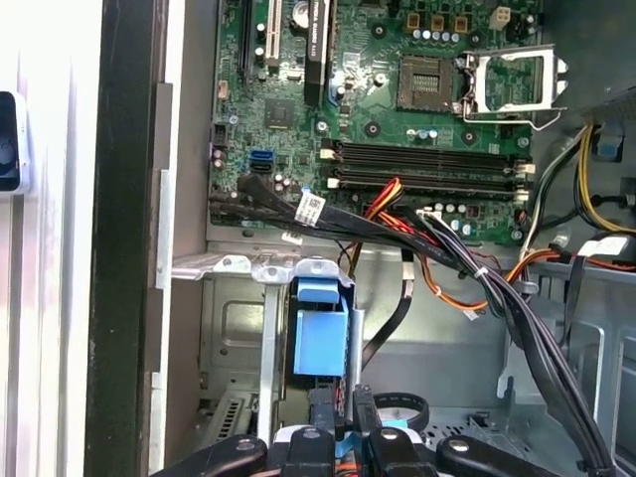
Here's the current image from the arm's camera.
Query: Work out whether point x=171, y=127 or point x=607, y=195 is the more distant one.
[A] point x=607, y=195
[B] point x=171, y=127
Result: [A] point x=607, y=195
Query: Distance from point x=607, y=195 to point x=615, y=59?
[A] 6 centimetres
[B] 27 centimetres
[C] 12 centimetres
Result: [C] 12 centimetres
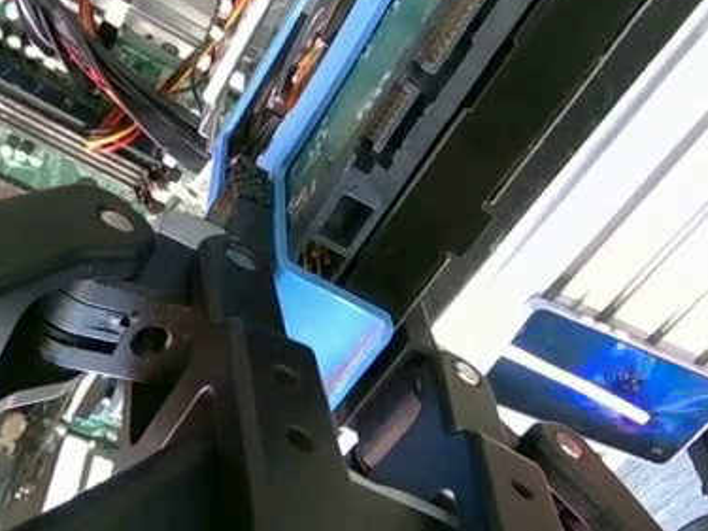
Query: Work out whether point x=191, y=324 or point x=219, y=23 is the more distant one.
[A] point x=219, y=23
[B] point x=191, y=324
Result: [A] point x=219, y=23
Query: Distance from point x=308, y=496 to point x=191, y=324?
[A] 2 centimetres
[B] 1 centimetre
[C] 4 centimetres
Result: [C] 4 centimetres
